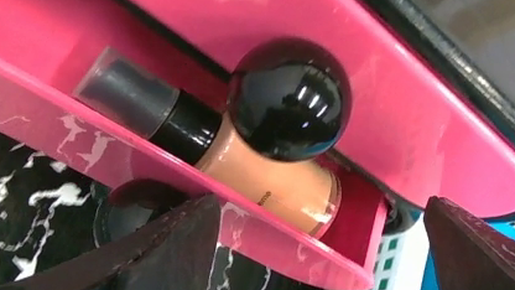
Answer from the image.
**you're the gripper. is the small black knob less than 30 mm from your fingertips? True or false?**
False.

